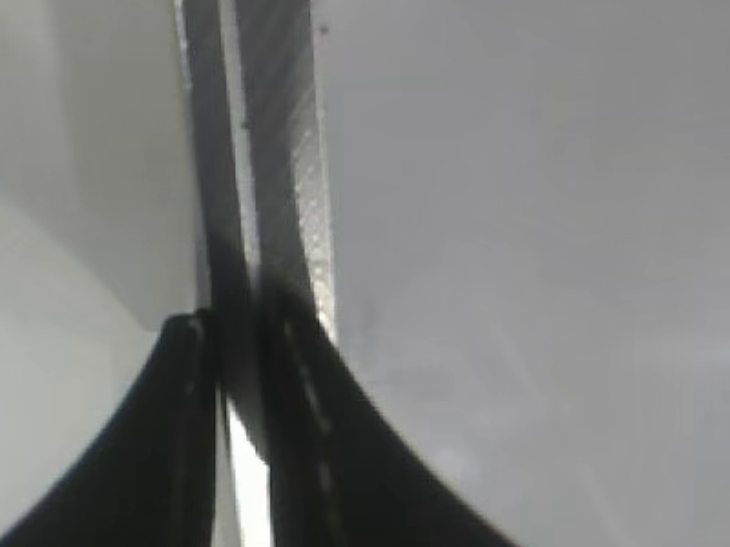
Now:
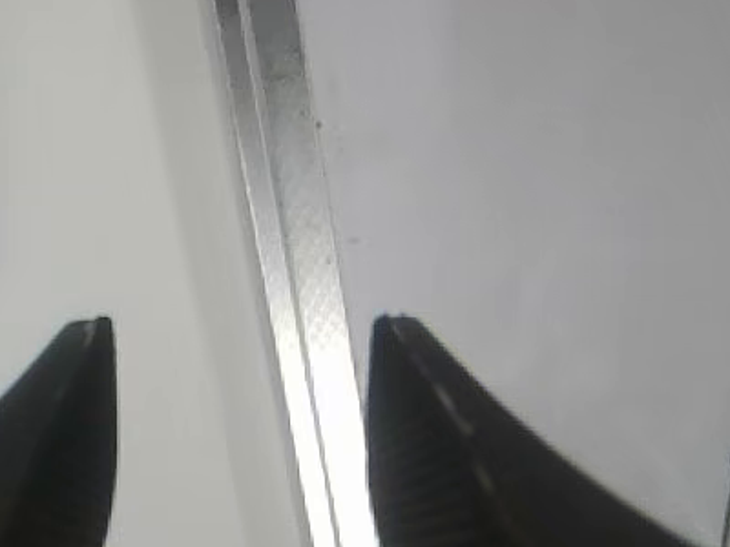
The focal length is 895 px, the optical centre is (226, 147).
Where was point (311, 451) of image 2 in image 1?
out of view
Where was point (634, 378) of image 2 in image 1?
out of view
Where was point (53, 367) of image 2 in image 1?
on the gripper
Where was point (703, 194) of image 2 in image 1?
out of view
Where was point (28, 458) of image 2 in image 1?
on the gripper
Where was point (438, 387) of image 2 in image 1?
on the gripper
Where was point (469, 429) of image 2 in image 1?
on the gripper
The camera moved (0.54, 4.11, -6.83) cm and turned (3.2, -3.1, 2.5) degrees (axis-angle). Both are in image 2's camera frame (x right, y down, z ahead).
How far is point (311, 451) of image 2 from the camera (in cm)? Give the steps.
Same point in image 1: out of view, so can't triangulate
Estimated depth ≈ 23.1 cm
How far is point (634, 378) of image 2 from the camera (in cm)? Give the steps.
Same point in image 1: out of view, so can't triangulate
Estimated depth ≈ 22.1 cm
